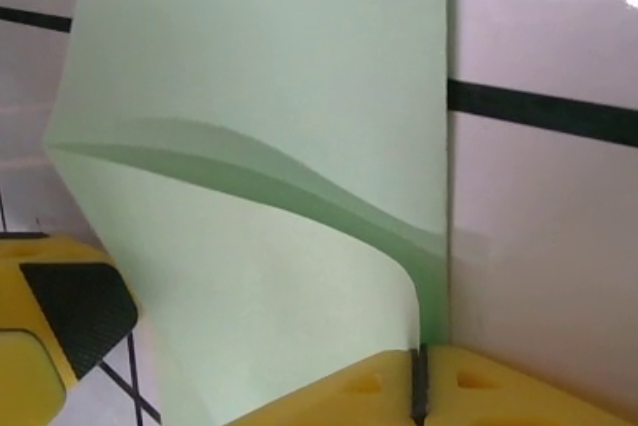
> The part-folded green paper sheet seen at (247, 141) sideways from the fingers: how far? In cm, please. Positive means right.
-3.0
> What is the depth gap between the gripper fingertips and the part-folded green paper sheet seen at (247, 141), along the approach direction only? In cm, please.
3.6
